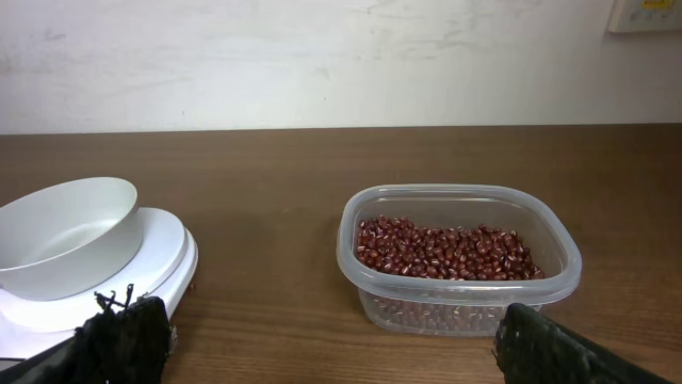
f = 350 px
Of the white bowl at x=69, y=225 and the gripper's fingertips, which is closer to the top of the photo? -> The white bowl at x=69, y=225.
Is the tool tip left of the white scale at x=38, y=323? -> Nope.
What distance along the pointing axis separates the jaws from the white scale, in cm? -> 11.2
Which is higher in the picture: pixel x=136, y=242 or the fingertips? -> Pixel x=136, y=242.
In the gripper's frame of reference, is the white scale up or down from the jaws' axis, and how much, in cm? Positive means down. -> +11.9
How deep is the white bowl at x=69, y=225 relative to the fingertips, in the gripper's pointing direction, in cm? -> 20.7
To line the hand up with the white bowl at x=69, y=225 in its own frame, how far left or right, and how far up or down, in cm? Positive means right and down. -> -25.5, +9.3
